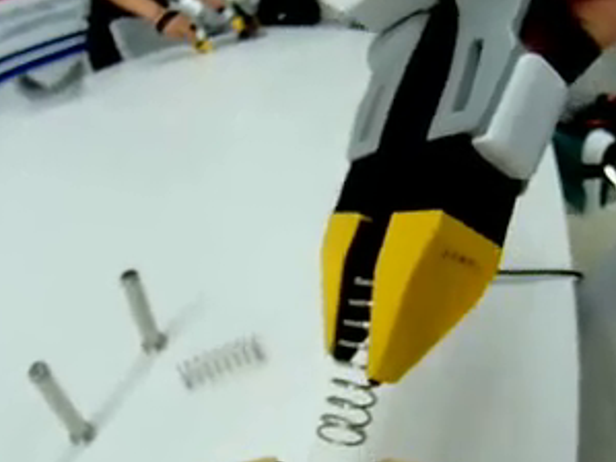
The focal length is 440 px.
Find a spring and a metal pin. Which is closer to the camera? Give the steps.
Spring: at (235, 355), depth ≈ 25.2 cm
Metal pin: at (79, 432), depth ≈ 19.8 cm
Compare the depths: 19.8 < 25.2
Closer: metal pin
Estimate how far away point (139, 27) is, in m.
1.221
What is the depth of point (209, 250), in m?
0.349
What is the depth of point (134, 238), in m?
0.366
